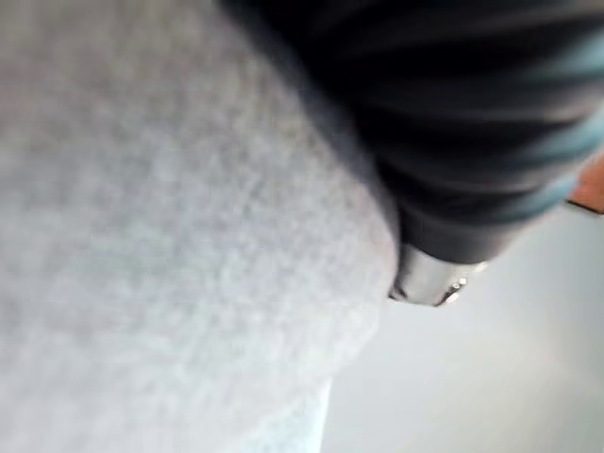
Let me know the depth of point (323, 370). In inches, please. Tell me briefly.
I'd estimate 2.6 inches.
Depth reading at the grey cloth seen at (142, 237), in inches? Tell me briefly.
Roughly 1.6 inches from the viewpoint.
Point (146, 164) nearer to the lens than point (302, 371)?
yes
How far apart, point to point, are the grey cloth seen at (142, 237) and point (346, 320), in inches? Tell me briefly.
I'd say 1.8 inches.
